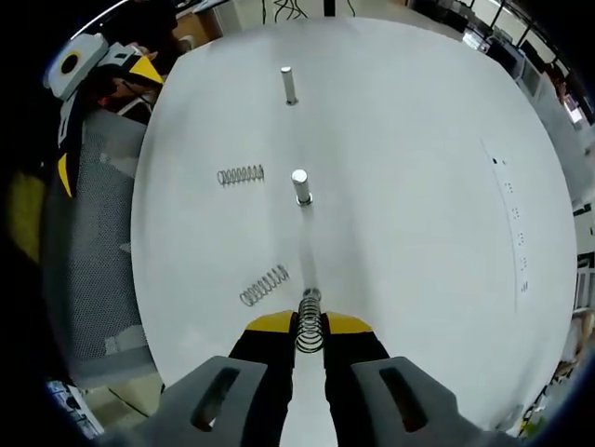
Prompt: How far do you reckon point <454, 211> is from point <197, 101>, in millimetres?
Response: 405

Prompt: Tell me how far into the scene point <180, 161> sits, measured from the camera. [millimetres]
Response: 219

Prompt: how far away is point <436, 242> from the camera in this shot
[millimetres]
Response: 183

